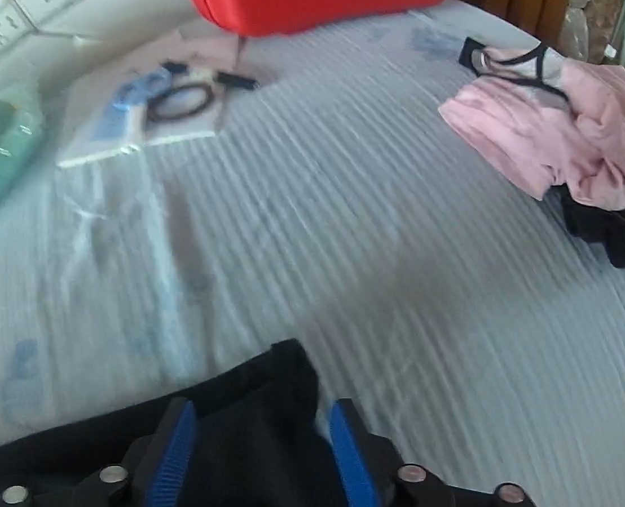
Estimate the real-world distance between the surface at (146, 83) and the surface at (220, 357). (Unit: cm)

About 28.6 centimeters apart.

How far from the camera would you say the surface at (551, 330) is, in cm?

Depth: 16.3 centimeters.

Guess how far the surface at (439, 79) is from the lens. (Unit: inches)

The camera is 10.5 inches from the surface at (439, 79).

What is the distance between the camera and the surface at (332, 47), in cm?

Its depth is about 29.9 centimeters.

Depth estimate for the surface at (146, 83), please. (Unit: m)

0.293 meters, roughly.

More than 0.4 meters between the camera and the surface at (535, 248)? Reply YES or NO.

NO

